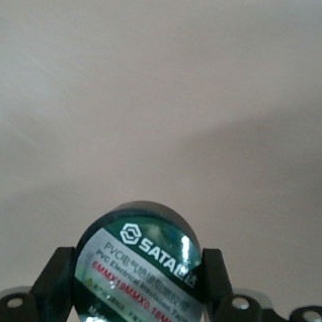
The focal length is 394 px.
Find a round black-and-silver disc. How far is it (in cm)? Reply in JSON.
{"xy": [139, 279], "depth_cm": 13.8}
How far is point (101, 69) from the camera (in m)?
0.280
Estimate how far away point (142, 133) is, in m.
0.288
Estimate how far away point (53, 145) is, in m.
0.291
